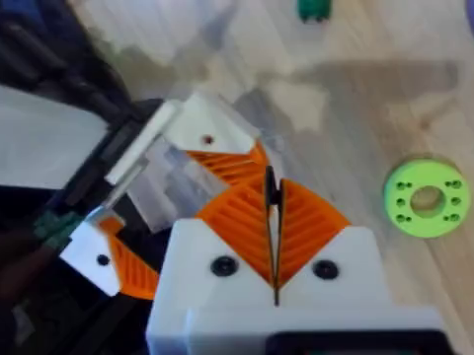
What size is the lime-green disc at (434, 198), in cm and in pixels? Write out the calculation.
True span ≈ 8.8 cm
Edge pixels: (385, 198), (470, 198)
Span in pixels = 470 - 385 = 85 px
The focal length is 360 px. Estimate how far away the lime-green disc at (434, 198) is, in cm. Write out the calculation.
Depth = focal length × true span / span in pixels = 360 × 8.8 / 85 = 37.3 cm
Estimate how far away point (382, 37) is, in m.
0.38
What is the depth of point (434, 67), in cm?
37.7
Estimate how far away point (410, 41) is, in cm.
37.4
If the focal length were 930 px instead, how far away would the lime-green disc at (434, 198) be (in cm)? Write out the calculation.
Depth = focal length × true span / span in pixels = 930 × 8.8 / 85 = 96.3 cm
